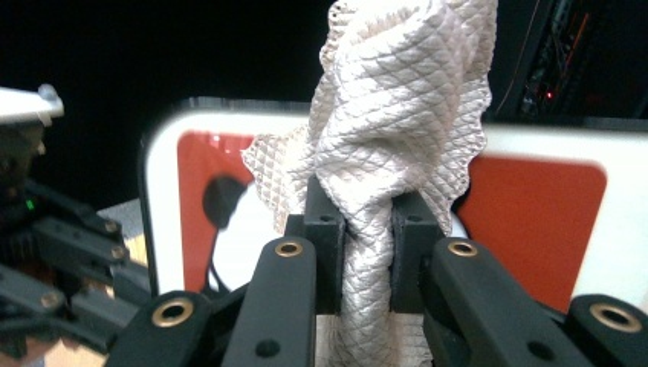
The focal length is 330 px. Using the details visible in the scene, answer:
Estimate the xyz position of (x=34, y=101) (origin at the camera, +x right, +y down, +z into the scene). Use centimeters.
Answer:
(-13.3, -3.8, 15.2)

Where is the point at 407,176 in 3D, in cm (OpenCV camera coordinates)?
(2.1, -0.2, 8.4)

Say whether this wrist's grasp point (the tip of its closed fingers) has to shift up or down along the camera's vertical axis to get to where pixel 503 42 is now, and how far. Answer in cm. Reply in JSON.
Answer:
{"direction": "up", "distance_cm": 54.8}

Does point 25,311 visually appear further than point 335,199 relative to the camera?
Yes

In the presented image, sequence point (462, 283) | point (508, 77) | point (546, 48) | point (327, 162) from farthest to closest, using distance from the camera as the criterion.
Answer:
point (546, 48) > point (508, 77) > point (327, 162) > point (462, 283)

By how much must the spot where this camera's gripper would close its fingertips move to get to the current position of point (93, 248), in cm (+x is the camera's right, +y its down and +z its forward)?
(-12.4, 2.6, 5.3)

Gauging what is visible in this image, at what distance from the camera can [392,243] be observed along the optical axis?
0.082m

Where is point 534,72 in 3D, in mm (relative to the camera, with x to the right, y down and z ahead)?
(1069, -561, 1674)

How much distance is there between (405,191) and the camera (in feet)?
0.283

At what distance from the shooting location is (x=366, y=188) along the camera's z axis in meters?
0.083

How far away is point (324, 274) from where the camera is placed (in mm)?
78

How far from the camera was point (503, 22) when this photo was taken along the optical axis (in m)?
1.230

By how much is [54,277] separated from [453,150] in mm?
205

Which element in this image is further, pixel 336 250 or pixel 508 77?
pixel 508 77

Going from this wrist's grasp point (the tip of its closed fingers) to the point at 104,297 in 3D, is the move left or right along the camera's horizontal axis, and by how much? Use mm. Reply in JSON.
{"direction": "left", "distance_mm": 101}

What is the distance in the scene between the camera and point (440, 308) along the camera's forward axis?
2.74 inches

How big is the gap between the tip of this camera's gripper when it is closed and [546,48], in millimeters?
1968

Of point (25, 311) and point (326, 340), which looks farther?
point (25, 311)

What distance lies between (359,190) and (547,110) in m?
2.012

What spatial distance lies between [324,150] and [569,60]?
2000 millimetres

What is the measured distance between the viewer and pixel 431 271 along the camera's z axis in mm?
73

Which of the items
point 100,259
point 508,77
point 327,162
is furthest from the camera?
point 508,77

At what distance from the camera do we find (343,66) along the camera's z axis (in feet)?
0.245

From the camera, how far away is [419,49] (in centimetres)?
6.7

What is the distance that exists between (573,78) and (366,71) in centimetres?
200.7

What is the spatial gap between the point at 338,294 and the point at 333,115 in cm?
4.3

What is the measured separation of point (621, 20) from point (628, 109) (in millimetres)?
395
